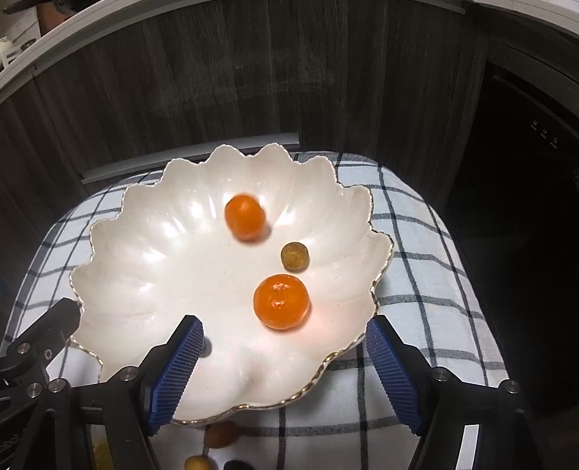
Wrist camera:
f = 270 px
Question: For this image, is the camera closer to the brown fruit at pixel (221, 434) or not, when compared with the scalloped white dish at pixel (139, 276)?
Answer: Yep.

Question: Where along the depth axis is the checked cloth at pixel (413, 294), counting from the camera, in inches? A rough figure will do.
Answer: Maybe 9 inches.

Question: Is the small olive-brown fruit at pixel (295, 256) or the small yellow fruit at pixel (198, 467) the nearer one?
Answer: The small yellow fruit is the nearer one.

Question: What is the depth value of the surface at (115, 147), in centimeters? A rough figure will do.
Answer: Approximately 53 centimeters.

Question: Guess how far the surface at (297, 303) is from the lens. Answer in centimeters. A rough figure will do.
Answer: Maybe 20 centimeters.

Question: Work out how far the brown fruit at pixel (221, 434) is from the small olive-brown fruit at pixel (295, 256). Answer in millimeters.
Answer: 164 millimeters or so.

